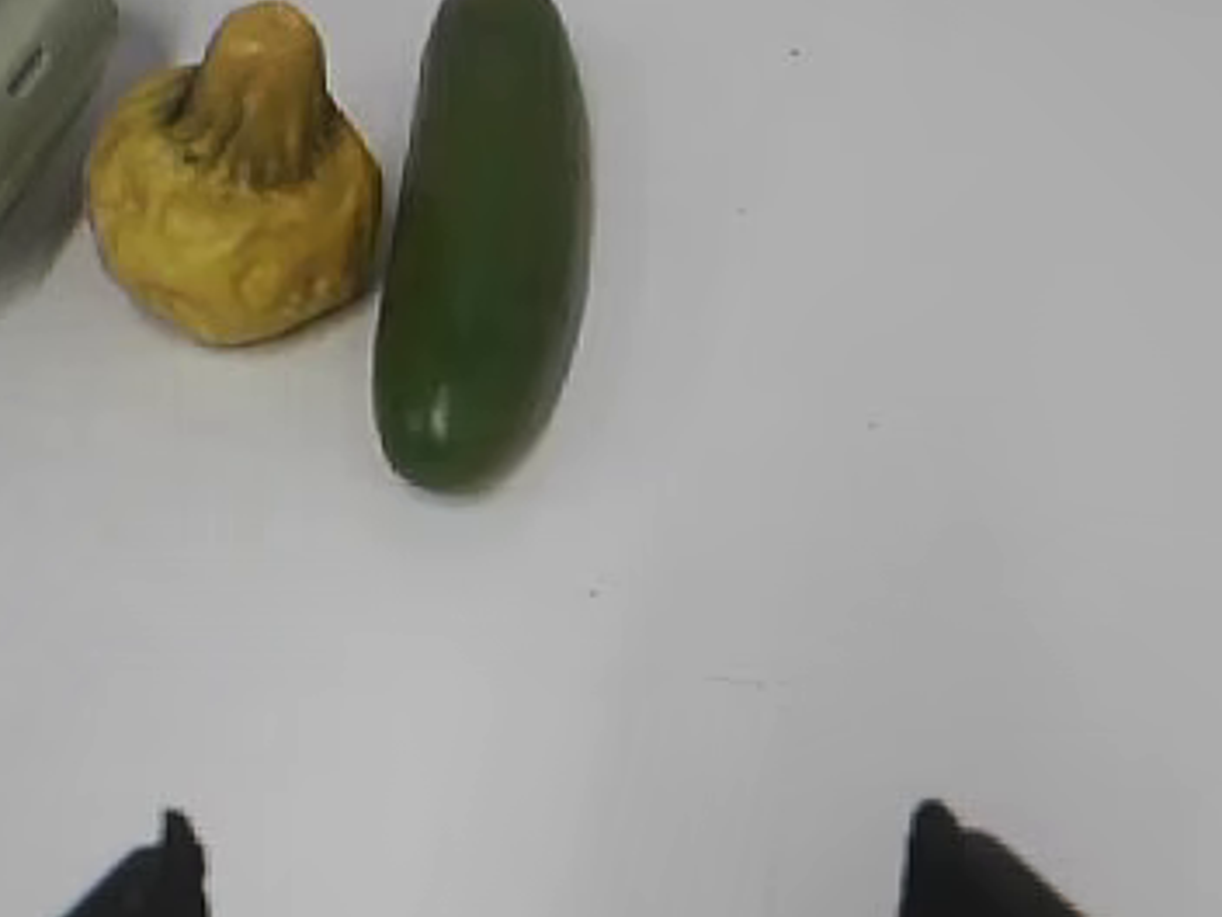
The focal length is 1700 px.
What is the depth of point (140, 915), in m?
0.102
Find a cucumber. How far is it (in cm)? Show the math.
Position in the image: (480, 307)
Endpoints: (396, 217), (587, 249)
Apparent span = sqrt((587 - 396)**2 + (249 - 217)**2) = 194 px
True span ~ 5.0 cm
Depth = focal length * true span / apparent span = 1700 * 5.0 / 194 = 43.8 cm
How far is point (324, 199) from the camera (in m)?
0.421
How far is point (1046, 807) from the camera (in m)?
0.378
